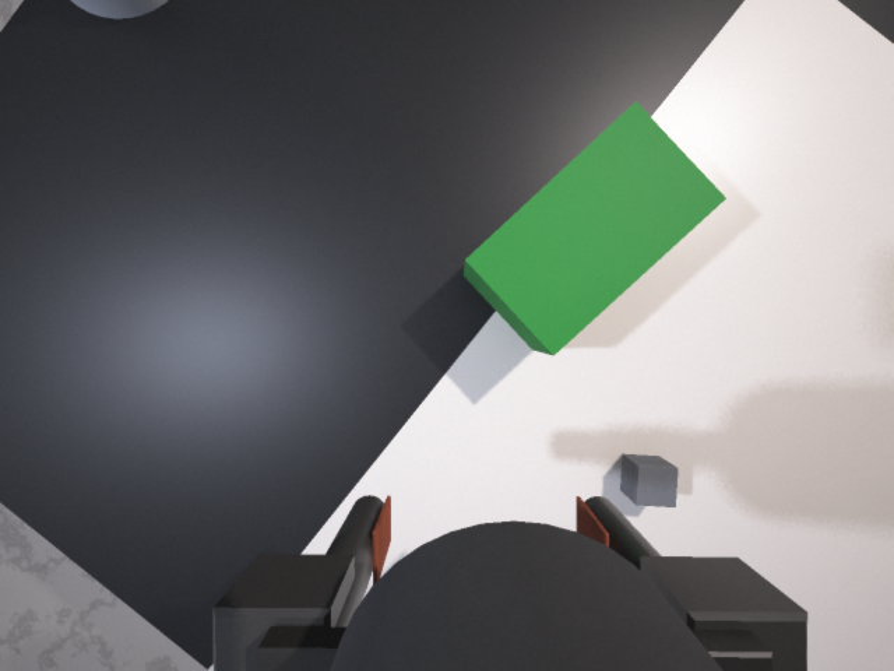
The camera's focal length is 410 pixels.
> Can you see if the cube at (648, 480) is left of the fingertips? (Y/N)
N
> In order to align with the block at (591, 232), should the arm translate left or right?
From what I can see, right.
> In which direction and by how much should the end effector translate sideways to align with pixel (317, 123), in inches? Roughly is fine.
It's 3 in to the left.
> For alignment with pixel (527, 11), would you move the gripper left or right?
Right!
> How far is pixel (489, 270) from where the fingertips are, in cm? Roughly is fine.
It measures 10 cm.
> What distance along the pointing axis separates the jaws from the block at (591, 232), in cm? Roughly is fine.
About 5 cm.
